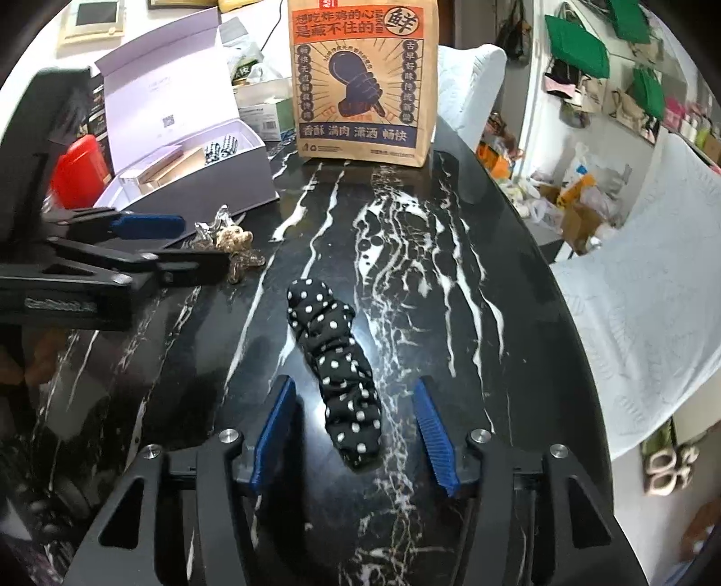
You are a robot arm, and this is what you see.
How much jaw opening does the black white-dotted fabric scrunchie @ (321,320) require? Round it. That'd be about 2 centimetres.
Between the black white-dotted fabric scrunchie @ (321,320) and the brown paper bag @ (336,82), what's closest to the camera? The black white-dotted fabric scrunchie is closer.
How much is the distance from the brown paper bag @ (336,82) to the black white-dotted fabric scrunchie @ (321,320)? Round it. Approximately 26 centimetres.
